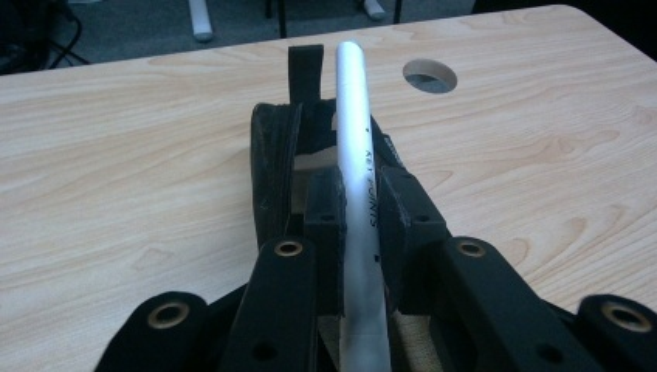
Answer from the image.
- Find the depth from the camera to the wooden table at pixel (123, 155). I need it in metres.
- That's 0.229 m.
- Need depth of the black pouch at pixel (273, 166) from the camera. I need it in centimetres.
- Roughly 15.8 cm from the viewpoint.
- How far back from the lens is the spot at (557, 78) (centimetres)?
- I'd say 31.5 cm.
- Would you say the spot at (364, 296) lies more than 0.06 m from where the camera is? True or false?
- True.
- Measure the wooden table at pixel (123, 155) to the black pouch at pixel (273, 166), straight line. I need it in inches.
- My estimate is 5.3 in.
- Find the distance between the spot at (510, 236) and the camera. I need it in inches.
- Somewhere near 8.4 in.
